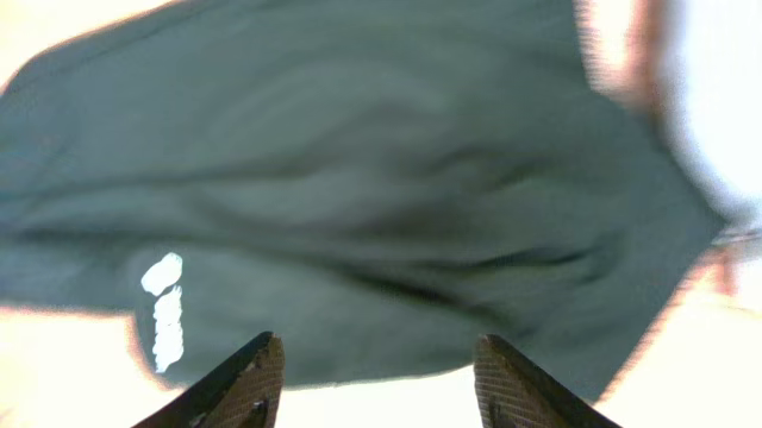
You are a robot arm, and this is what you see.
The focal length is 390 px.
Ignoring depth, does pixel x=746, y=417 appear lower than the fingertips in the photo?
Yes.

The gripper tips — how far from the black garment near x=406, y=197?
About 18.6cm from the black garment near x=406, y=197.

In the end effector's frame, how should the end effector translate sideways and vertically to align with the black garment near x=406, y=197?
Move the gripper 1.9cm right and 3.3cm down.

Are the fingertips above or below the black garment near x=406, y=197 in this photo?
In the photo, the fingertips are below the black garment near x=406, y=197.

